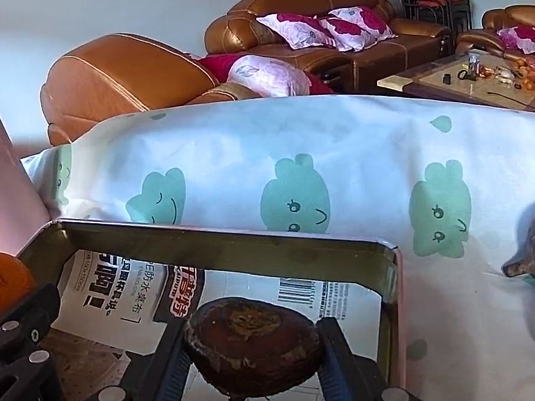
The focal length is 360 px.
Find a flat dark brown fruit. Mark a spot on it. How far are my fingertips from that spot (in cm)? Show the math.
Where the fingertips would meet: at (253, 333), depth: about 12.9 cm
Flat dark brown fruit: at (252, 353), depth: about 9.4 cm
Forward = object depth - fingertip depth = 9.4 - 12.9 = -3.5 cm
Right of the fingertips: about -0.1 cm
Down from the fingertips: about -0.4 cm
Total distance = sqrt(forward^2 + right^2 + down^2) = sqrt((-3.5)^2 + (-0.1)^2 + (-0.4)^2) = 3.5 cm
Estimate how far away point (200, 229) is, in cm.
17.2
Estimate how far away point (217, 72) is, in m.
1.211
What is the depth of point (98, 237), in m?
0.201
